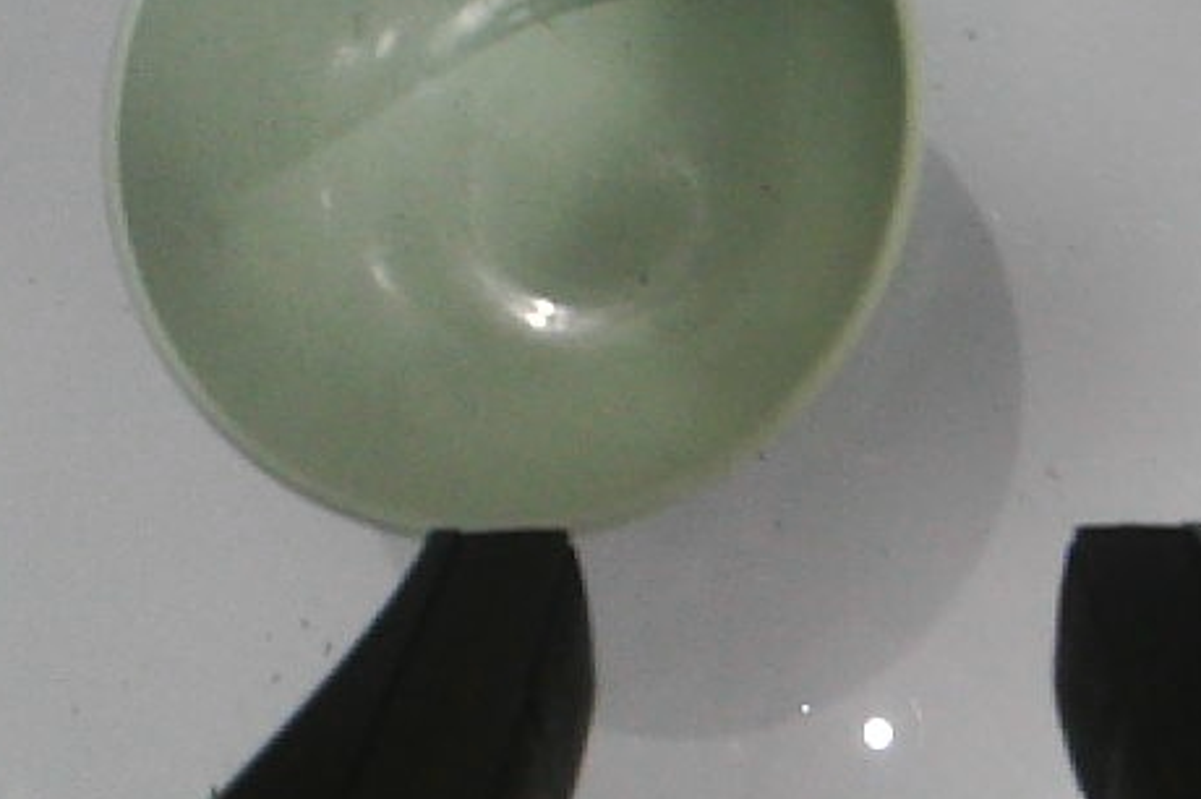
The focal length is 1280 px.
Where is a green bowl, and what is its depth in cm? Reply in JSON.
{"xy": [515, 131], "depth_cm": 27.0}
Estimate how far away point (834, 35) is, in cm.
23.4
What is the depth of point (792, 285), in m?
0.240
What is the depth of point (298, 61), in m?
0.250
